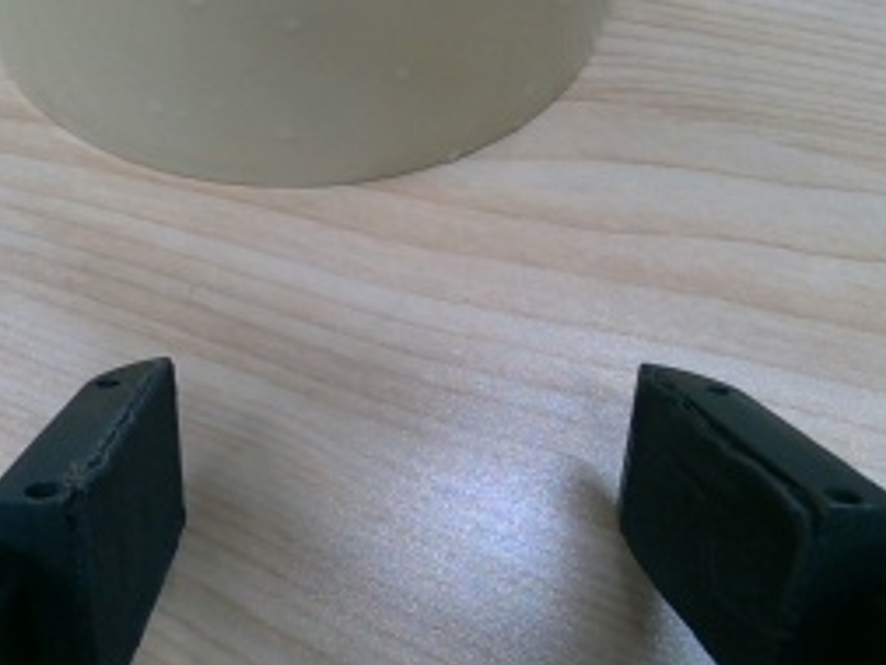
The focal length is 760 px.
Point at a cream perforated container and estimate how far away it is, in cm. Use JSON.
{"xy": [264, 78], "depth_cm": 11.6}
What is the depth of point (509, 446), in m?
0.112
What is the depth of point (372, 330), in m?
0.121
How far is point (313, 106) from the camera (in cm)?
12.0
